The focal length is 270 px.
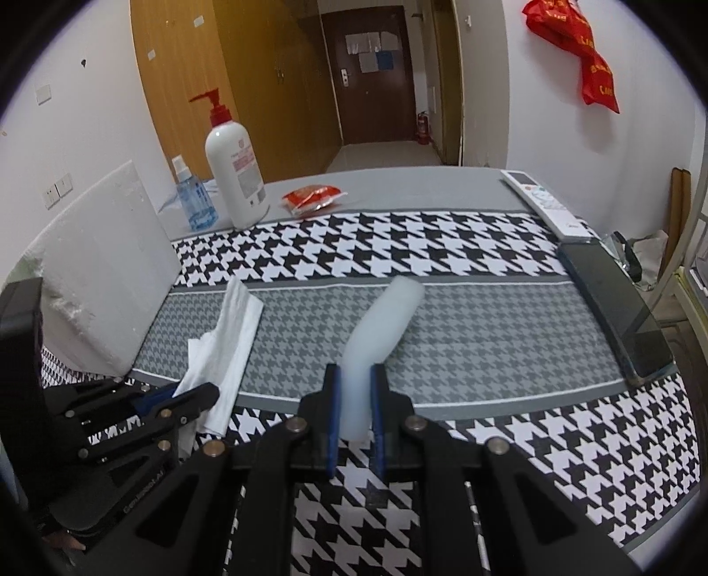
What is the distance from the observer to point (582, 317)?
167 millimetres

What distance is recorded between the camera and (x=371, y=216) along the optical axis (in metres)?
0.31

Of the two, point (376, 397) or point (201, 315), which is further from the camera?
point (201, 315)

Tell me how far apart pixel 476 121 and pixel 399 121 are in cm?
221.4

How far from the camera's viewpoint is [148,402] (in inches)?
5.02

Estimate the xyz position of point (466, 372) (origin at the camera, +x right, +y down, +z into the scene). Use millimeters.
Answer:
(72, 46, 161)

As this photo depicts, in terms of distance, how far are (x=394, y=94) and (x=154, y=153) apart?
2976mm

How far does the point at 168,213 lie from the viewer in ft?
1.63

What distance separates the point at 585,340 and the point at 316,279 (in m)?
0.24

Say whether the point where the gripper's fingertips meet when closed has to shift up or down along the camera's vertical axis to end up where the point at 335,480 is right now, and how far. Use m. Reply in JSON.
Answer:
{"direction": "down", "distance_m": 0.062}

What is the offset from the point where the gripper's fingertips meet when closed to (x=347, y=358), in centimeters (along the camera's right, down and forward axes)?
(-0.5, -0.8, 0.4)

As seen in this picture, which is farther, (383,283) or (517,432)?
(383,283)

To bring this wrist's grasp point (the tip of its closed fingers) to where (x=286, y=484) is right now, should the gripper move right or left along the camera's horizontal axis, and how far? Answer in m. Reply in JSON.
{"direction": "left", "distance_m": 0.018}

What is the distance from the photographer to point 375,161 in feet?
8.70

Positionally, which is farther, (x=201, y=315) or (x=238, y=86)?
(x=238, y=86)

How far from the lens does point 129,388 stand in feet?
0.43

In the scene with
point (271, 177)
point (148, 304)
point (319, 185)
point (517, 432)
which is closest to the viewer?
point (517, 432)

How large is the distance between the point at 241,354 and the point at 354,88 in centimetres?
378.9

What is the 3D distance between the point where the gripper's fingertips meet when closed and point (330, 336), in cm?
7.2

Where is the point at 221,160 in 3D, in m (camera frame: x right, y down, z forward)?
(-0.161, -0.170, 0.268)

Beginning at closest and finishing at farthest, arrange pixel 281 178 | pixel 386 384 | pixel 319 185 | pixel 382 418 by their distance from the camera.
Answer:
1. pixel 382 418
2. pixel 386 384
3. pixel 319 185
4. pixel 281 178

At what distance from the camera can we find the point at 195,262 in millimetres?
309

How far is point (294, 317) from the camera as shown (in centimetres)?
21.6

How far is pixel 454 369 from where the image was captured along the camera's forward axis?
0.16 m

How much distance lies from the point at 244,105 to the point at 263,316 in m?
1.44

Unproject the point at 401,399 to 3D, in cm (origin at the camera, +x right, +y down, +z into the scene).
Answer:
(1.7, 3.6, 9.4)

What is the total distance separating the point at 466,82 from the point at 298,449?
78.35 inches
